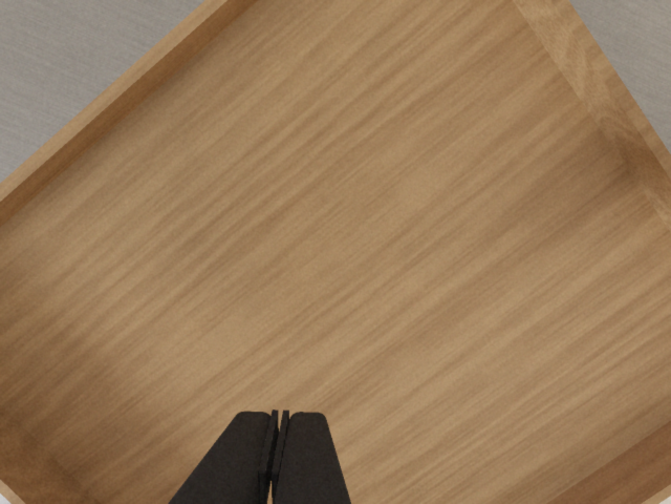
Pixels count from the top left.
(1) Taking 6 cm as the threshold, is the surface at (215, 394) beyond it from the camera?
Solution: yes
(2) How far is the tray at (347, 260) from where the picture was taken, in centimeters? A rough figure will do.
Solution: 13
(3) What distance is the surface at (47, 167) from the camera at, in centimeters? A rough figure will do.
Solution: 12
(4) What's the distance from my viewpoint to the surface at (81, 498), in centimeters? A rough figure will do.
Solution: 14
(5) Depth of the surface at (619, 33) from the viewer, in centimeters? A rough figure will do.
Solution: 13
(6) How far from the camera would you say the surface at (424, 133) is, in centimeters? A rough figure will do.
Solution: 13
